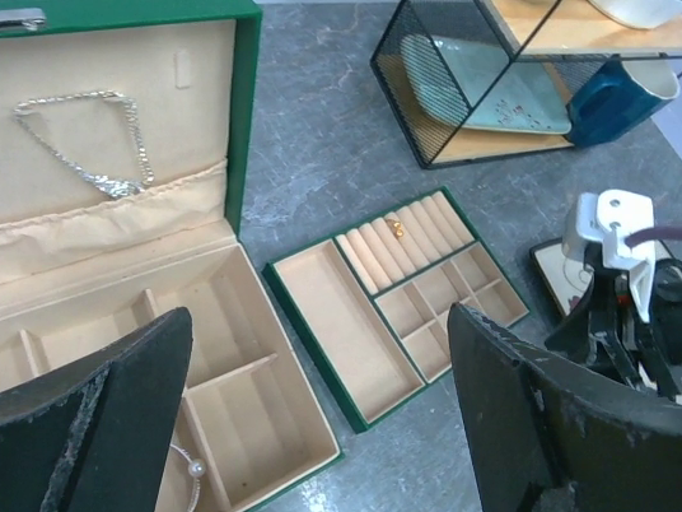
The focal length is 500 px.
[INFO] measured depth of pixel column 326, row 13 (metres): 0.610
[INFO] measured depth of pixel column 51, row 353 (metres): 0.339
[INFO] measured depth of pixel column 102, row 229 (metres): 0.302
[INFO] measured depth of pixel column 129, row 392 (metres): 0.101
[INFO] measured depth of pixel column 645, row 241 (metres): 0.289
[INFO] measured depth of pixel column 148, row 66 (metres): 0.252
